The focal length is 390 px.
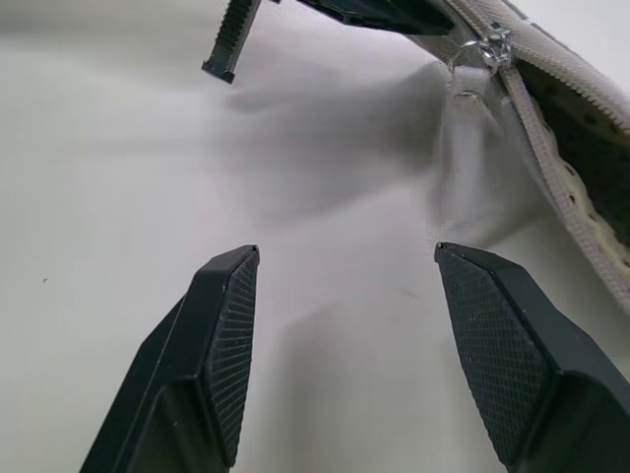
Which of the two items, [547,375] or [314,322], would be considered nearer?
[547,375]

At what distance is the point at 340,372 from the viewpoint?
0.12m

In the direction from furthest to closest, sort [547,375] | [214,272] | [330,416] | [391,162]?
1. [391,162]
2. [330,416]
3. [214,272]
4. [547,375]

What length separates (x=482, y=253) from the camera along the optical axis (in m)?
0.09

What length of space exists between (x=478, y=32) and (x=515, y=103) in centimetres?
2.5

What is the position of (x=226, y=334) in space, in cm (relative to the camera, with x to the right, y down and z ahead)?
(-1.5, 1.8, 6.9)

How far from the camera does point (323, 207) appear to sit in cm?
15.8

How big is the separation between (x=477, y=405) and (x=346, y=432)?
0.143 ft

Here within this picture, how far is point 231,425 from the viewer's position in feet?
0.23

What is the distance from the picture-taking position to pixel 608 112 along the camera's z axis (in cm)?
10.6

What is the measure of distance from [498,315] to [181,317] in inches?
2.24

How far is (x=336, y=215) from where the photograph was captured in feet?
0.51

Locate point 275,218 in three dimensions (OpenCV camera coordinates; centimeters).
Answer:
(-1.3, -0.7, 15.0)

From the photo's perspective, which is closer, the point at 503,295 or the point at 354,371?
the point at 503,295

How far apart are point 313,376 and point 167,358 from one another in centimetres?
6.3

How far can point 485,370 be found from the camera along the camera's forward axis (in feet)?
0.24

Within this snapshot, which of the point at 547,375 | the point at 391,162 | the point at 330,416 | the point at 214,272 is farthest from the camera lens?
the point at 391,162

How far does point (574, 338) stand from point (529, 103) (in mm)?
84

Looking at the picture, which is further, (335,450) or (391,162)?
(391,162)

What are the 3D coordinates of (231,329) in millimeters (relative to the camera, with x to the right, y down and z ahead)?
(-14, 17, 71)

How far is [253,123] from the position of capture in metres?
0.18

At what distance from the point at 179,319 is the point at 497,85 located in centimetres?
11.7

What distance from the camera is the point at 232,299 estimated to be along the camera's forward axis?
7.5 cm
